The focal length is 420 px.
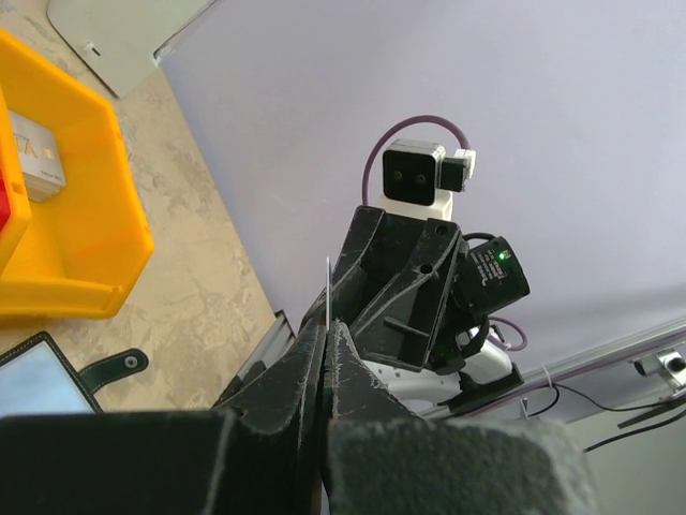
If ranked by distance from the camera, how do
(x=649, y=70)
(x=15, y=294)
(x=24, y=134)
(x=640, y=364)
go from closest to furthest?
1. (x=15, y=294)
2. (x=24, y=134)
3. (x=649, y=70)
4. (x=640, y=364)

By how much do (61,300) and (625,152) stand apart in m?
0.80

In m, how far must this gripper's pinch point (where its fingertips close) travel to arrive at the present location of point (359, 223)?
0.15

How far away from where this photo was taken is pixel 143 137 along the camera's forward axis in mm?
554

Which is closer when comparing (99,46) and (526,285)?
(526,285)

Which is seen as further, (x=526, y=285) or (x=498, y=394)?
(x=498, y=394)

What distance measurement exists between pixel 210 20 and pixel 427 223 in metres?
0.65

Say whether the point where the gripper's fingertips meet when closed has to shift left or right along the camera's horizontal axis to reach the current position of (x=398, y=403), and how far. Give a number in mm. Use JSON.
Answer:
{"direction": "right", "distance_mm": 17}

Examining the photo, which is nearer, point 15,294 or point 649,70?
point 15,294

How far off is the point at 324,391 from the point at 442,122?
697 mm

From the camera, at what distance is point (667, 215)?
701 mm

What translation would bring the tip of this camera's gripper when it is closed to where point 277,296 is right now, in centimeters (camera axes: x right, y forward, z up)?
(-13.0, 64.8, -4.3)

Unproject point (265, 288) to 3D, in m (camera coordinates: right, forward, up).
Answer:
(-0.160, 0.793, -0.051)

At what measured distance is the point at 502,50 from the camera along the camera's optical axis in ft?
2.23

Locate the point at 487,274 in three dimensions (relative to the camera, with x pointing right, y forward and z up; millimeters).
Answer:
(112, 340, -11)

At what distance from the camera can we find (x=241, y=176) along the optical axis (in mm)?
756

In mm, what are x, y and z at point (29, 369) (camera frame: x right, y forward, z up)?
(-210, 271, -71)

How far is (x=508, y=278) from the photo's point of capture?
0.34 meters

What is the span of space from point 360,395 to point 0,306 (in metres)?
0.26

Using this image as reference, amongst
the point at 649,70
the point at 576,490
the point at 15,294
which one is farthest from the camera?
the point at 649,70

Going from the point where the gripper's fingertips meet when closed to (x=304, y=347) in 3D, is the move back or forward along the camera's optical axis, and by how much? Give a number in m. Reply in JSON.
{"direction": "back", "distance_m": 0.033}

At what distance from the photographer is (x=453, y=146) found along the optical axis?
0.72 m

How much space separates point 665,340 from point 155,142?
0.89 meters

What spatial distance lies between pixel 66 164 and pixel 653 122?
81.6 cm

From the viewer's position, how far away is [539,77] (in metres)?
0.68

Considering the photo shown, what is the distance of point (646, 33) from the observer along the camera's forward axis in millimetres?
652

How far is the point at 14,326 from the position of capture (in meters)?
0.28
